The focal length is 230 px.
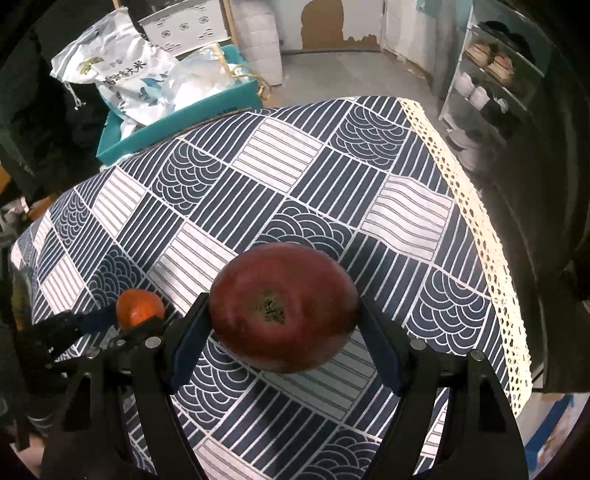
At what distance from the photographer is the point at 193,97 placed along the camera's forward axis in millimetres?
350

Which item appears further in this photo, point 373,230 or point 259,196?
point 259,196

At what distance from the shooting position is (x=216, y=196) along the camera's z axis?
0.731 ft

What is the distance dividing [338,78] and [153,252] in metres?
1.19

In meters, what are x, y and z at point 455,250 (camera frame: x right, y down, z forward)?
(0.145, 0.010, 0.155)

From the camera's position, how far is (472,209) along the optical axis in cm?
16.0

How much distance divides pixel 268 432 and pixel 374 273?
6.02 inches

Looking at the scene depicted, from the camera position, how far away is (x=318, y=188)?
0.698 feet

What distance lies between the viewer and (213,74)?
1.098 feet

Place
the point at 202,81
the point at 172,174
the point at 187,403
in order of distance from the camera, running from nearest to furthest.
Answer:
the point at 187,403 < the point at 172,174 < the point at 202,81

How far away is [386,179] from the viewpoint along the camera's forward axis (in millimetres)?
201

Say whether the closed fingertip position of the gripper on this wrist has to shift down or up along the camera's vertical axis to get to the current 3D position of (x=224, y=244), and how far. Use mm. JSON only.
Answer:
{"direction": "up", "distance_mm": 32}

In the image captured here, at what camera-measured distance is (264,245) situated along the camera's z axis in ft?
0.36

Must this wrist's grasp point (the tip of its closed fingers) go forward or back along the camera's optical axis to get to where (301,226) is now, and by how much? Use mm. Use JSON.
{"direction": "forward", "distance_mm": 72}

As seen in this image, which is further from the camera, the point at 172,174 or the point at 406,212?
the point at 172,174

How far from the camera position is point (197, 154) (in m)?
0.23

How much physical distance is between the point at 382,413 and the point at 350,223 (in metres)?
0.16

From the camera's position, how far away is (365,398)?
13.3cm

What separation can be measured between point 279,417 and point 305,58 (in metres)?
1.58

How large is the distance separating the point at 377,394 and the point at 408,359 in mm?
105

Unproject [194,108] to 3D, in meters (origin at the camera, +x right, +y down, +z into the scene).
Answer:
(-0.159, -0.229, 0.331)

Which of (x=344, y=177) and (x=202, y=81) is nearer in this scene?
(x=344, y=177)

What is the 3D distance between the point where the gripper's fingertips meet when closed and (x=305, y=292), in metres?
0.05

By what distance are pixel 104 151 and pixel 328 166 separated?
1.369 feet

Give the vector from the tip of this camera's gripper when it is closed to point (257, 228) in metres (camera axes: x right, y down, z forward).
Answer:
(-0.026, -0.046, 0.077)

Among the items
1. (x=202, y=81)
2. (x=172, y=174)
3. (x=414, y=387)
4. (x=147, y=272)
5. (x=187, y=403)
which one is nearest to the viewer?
(x=414, y=387)

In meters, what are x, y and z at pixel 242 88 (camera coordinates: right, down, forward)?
(-0.076, -0.265, 0.334)
